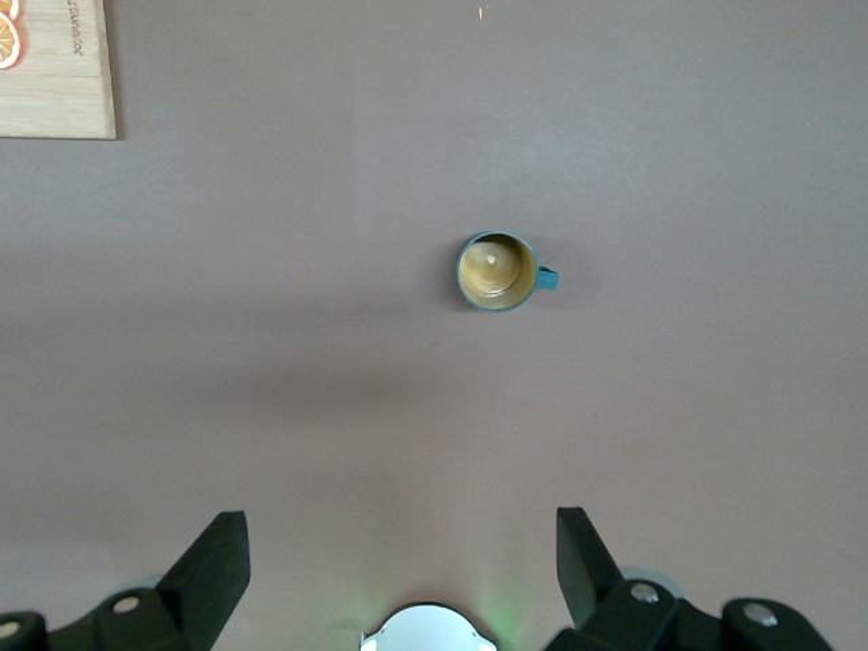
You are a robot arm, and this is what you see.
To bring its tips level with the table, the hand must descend 18.8 in.
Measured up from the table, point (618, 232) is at 0.0 in.
